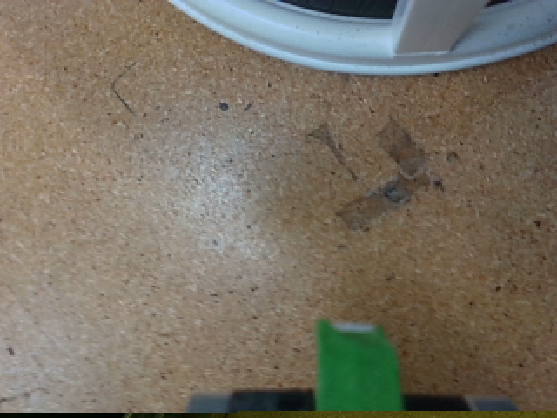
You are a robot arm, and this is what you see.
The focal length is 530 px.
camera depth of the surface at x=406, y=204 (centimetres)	22
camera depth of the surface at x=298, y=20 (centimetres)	19
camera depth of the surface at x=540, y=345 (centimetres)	22
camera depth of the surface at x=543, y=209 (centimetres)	22
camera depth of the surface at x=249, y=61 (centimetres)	23
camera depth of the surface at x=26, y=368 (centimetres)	25
